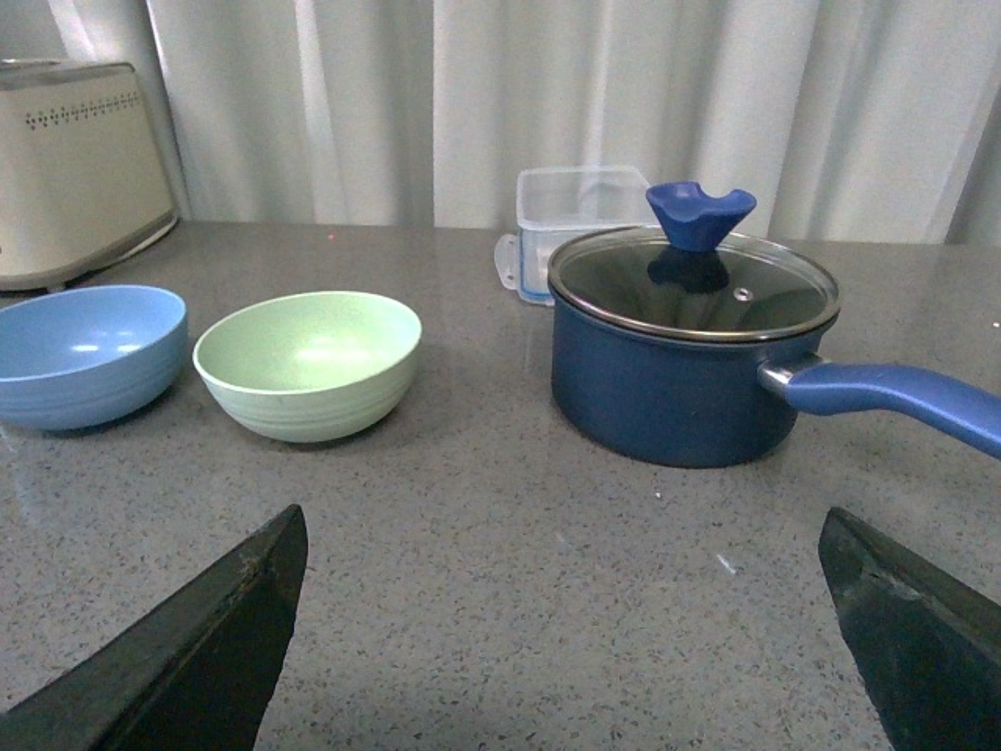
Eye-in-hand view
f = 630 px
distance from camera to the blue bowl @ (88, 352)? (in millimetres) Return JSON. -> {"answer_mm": 435}
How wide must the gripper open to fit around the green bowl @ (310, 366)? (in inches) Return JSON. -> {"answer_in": 4.8}
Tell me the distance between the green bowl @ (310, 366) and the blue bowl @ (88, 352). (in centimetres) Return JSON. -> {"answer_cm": 16.1}
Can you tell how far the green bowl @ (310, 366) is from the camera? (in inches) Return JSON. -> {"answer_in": 16.8}
